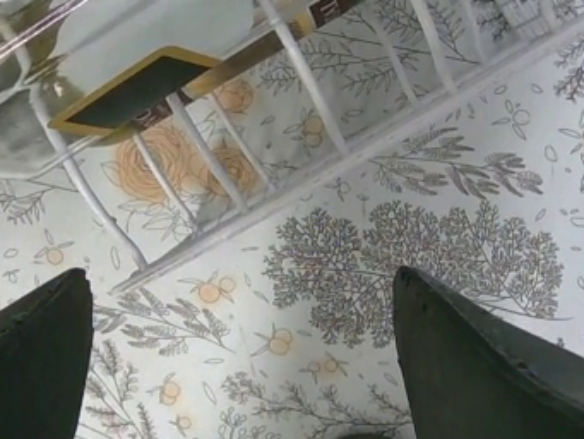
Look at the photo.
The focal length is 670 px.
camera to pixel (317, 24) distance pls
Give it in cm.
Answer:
27 centimeters from the camera.
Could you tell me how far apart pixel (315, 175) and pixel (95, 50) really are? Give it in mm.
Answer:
Somewhere around 77 millimeters.
